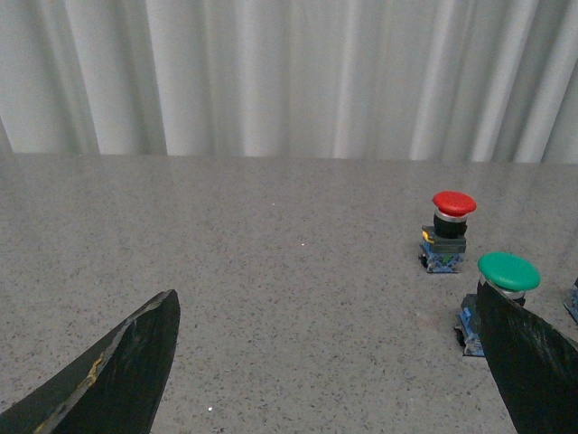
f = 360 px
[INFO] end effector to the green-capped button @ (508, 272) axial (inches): 4.6
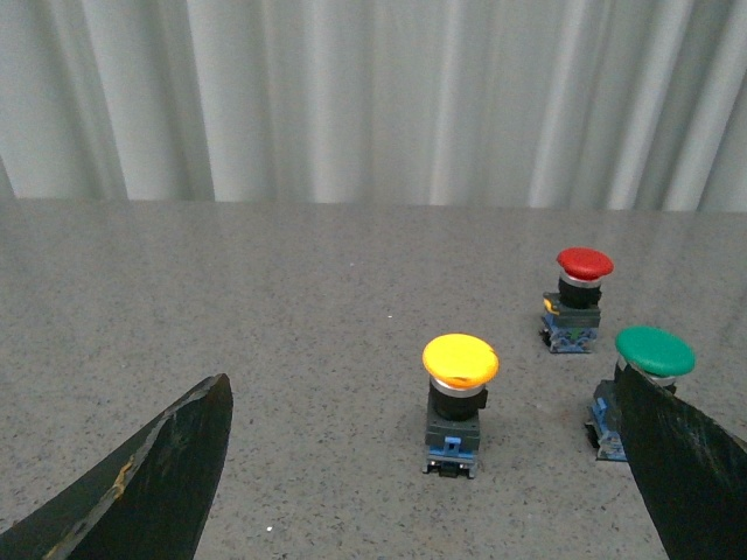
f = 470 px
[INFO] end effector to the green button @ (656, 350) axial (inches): 4.6
